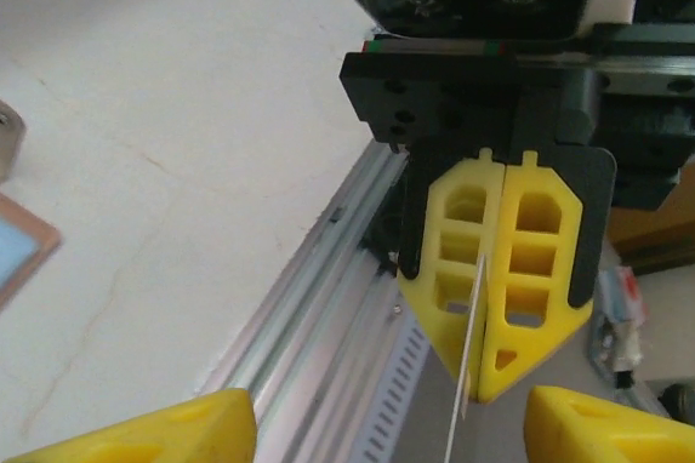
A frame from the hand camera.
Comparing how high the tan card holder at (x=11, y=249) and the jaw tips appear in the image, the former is higher.
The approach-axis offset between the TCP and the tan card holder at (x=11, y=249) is 6 inches.
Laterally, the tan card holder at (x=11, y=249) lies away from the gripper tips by 8 inches left.
